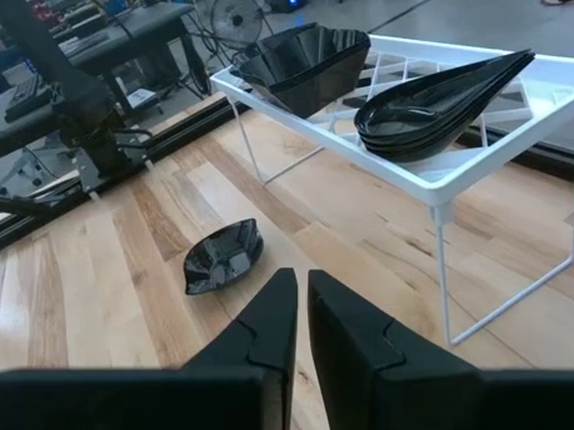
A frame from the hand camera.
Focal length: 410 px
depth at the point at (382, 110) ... 24.8 cm
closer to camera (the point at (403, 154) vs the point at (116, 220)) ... the point at (403, 154)
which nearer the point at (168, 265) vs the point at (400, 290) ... the point at (400, 290)
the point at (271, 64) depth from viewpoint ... 34.3 cm
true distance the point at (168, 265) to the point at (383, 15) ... 367.6 cm
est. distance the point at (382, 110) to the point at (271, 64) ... 13.5 cm
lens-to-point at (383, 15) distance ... 353.6 cm
